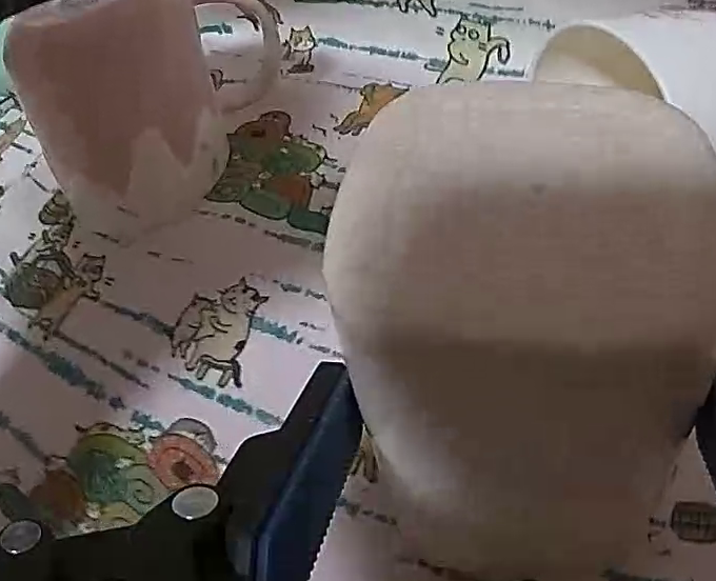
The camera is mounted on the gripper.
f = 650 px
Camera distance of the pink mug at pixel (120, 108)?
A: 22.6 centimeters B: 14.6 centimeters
A
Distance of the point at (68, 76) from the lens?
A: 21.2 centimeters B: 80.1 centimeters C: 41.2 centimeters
A
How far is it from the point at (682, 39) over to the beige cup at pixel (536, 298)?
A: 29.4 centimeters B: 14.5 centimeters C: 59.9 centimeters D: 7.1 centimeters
B
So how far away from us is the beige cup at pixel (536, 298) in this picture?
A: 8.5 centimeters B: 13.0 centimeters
A
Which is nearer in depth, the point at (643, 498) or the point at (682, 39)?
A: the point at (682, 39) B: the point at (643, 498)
B
